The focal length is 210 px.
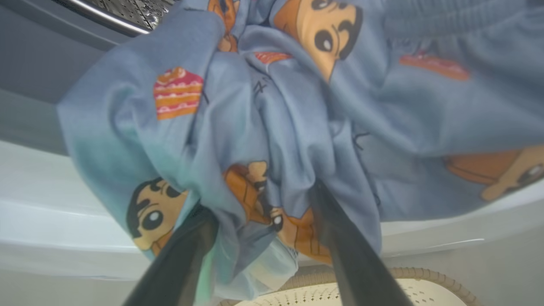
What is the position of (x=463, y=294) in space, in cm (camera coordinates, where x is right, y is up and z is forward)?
(18.0, -13.3, 19.2)

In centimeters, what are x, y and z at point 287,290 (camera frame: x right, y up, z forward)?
(1.6, -13.7, 21.3)

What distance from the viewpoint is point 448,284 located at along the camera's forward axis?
0.656 feet

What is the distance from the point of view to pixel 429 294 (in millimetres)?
208

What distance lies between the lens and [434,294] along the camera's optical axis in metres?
0.205

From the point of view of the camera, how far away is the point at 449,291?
0.637 ft

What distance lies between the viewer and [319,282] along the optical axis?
21.1cm

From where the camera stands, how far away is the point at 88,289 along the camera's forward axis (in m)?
0.341

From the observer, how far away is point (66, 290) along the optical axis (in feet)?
1.126

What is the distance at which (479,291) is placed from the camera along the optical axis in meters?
0.288

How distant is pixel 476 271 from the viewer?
0.302 meters
